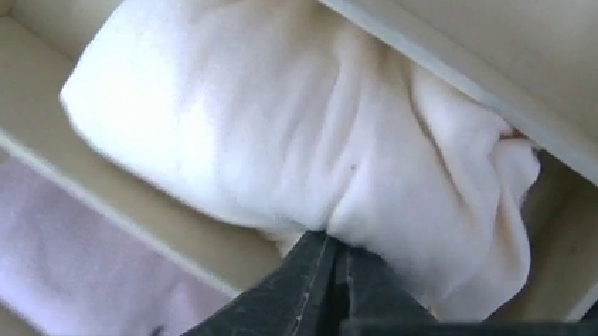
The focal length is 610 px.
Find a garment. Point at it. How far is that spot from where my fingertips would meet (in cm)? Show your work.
Where the fingertips would meet: pixel (339, 234), depth ≈ 14.9 cm
Garment: pixel (234, 92), depth ≈ 12.0 cm
Ahead = object depth - fingertip depth = 12.0 - 14.9 = -2.9 cm
Right of the fingertips ≈ -1.9 cm
Down from the fingertips ≈ -3.1 cm
Straight-line distance = √(ahead² + right² + down²) = √((-2.9)² + (-1.9)² + (-3.1)²) = 4.7 cm
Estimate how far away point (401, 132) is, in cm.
12.1
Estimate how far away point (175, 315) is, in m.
0.155
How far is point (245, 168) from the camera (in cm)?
12.1
